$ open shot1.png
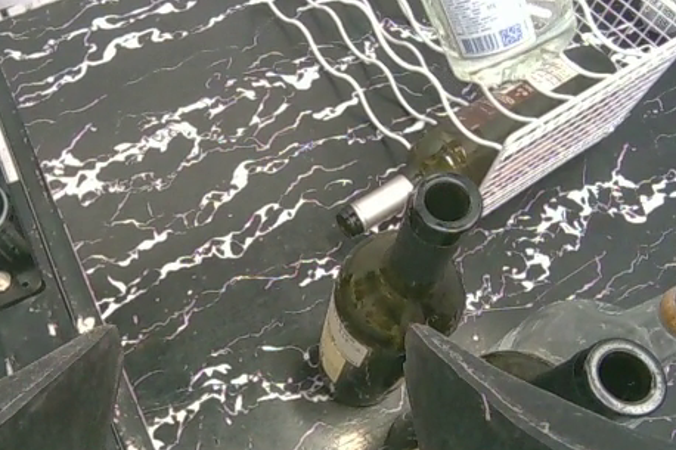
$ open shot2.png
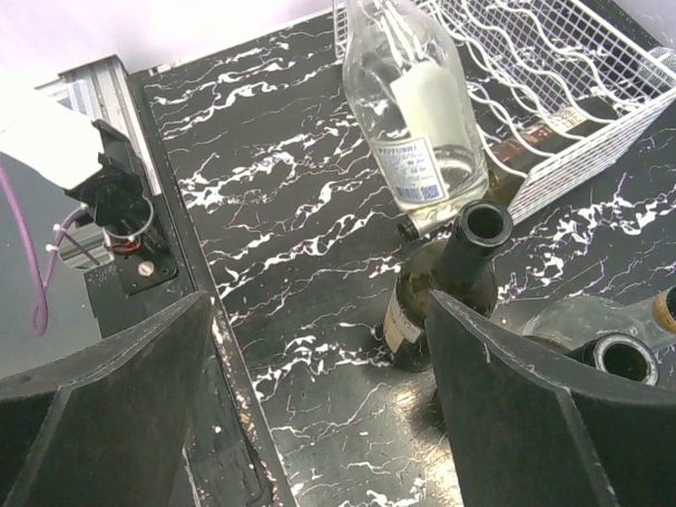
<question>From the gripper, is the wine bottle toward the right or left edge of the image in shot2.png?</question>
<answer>right</answer>
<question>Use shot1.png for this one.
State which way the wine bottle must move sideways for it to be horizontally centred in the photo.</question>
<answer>left</answer>
